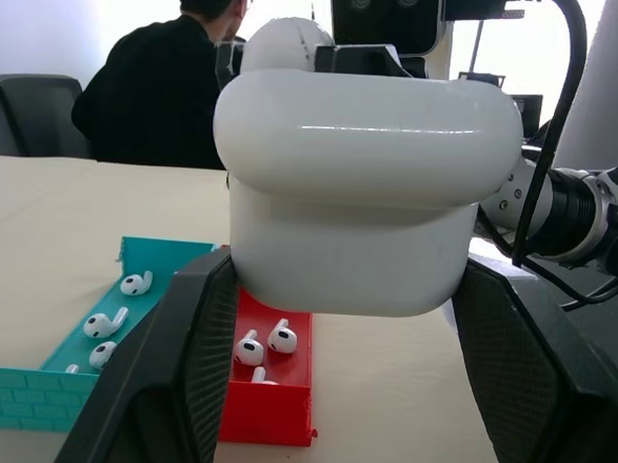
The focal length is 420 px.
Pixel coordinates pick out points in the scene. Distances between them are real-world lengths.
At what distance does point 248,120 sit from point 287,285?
1.39 inches

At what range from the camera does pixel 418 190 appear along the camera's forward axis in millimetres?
70

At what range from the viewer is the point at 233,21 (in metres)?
0.97

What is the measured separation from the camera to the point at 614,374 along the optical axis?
57 millimetres

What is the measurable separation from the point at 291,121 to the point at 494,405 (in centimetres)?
6.1

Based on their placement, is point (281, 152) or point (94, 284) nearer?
point (281, 152)

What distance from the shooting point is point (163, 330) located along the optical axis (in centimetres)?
6.5

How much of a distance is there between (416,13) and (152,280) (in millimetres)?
275

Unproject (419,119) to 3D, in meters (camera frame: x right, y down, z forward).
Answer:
(0.018, -0.019, 0.068)

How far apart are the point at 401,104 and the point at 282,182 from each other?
0.02 metres

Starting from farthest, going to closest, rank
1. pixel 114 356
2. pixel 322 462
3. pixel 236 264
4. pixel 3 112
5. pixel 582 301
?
pixel 3 112 → pixel 582 301 → pixel 322 462 → pixel 236 264 → pixel 114 356

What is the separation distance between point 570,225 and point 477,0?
16.7 centimetres

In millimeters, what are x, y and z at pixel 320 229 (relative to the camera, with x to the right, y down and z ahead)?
(2, 0, 81)

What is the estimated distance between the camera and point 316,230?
8.1cm

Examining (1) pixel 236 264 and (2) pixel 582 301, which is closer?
(1) pixel 236 264

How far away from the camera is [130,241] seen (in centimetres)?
33.7

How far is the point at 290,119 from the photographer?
6.8cm

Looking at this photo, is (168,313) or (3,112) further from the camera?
(3,112)

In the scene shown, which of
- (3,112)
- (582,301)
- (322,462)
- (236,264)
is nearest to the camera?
(236,264)

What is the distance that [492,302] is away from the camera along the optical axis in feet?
0.25

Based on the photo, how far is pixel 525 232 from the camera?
232 mm

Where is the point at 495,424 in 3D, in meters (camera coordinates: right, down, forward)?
(0.033, 0.034, 0.072)

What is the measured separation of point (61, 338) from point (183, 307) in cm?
23.8
